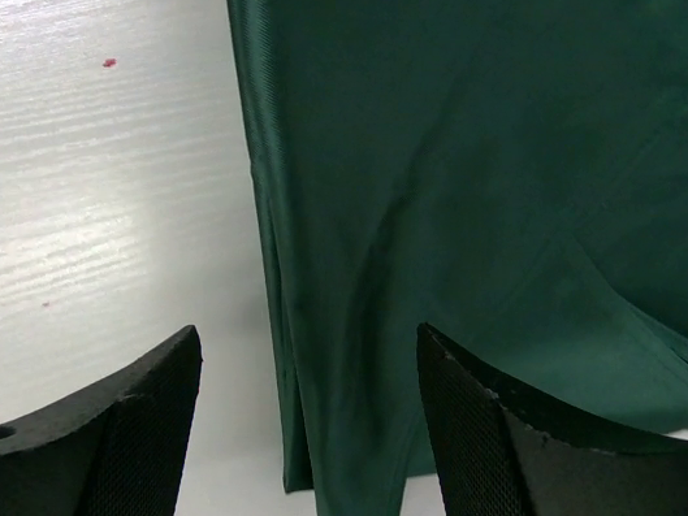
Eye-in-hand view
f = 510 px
the surface at [596, 43] to the surface at [113, 494] dist (m) ... 0.19
the surface at [596, 43] distance from viewpoint (m) ... 0.17
line length the surface at [500, 109] to the surface at [282, 251] (m) ... 0.09
closest to lens, the surface at [468, 432] or the surface at [464, 232] ... surface at [468, 432]
estimated depth of the surface at [113, 494] (m) ... 0.08
